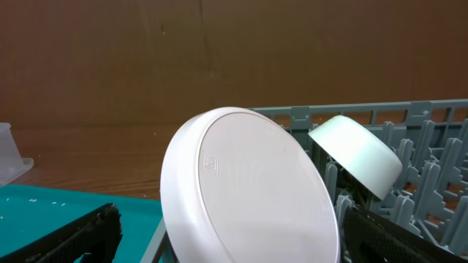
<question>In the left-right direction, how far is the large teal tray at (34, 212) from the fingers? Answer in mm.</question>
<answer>319 mm to the left.</answer>
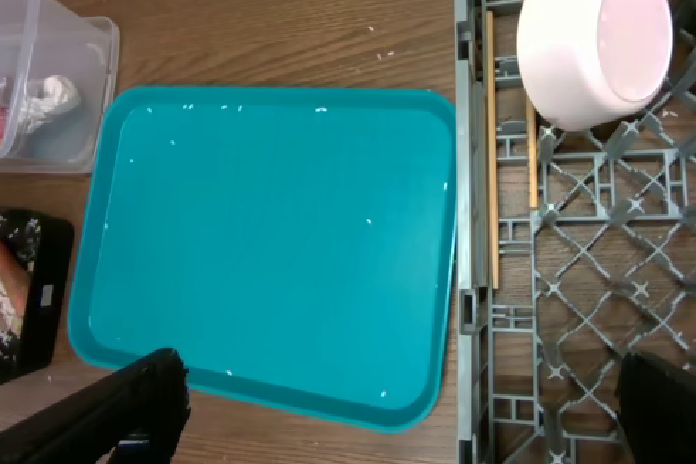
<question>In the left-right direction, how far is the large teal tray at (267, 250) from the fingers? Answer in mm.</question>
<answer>137 mm to the left.</answer>
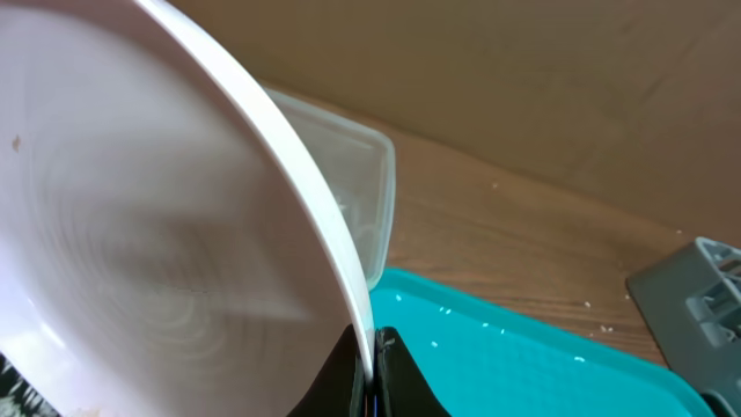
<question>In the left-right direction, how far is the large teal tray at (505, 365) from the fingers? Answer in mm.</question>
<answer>130 mm to the right.</answer>
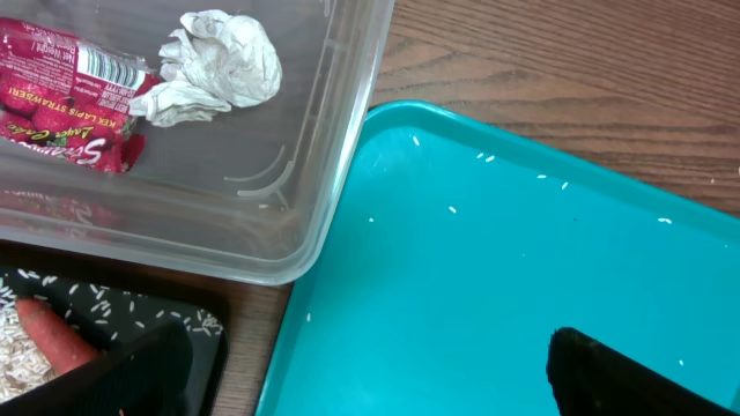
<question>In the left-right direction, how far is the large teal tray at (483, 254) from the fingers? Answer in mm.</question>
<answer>82 mm to the right.</answer>
